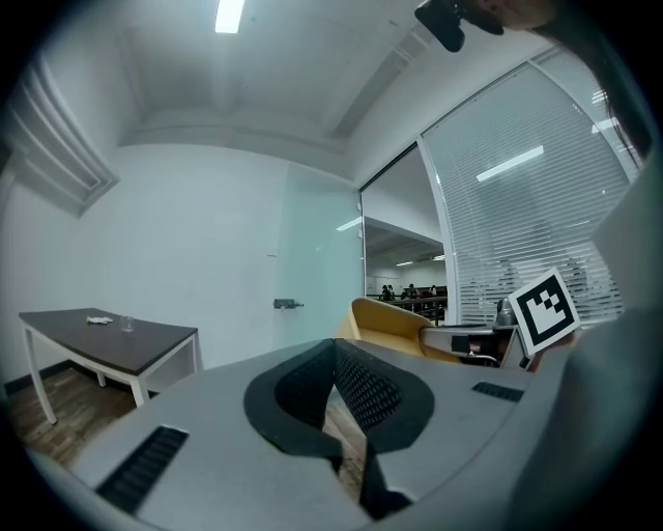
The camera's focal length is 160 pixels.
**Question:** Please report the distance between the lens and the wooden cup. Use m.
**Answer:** No wooden cup visible

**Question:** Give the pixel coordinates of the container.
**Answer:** x=385, y=318

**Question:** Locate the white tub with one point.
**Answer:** No white tub in view

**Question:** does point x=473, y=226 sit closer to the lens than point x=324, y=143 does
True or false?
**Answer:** True

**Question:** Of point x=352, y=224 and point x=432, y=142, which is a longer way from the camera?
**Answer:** Point x=352, y=224

